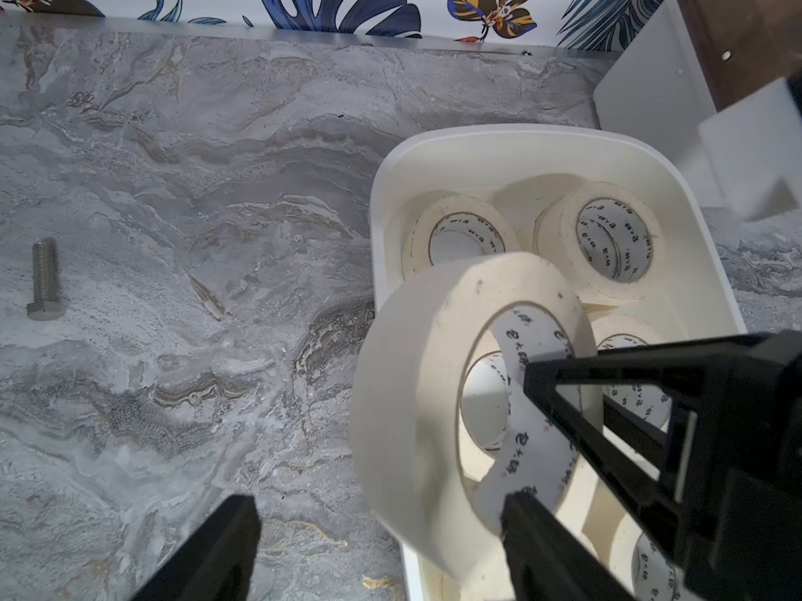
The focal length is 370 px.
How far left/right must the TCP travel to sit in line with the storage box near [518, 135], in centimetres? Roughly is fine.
right: 13
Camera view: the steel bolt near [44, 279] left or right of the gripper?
left
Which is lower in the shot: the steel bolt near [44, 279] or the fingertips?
the fingertips
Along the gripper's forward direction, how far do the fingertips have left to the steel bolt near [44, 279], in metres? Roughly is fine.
0.23
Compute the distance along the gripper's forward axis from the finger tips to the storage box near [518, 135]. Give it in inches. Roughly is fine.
12
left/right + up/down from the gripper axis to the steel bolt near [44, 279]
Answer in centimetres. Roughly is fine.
left: 29 and down: 3
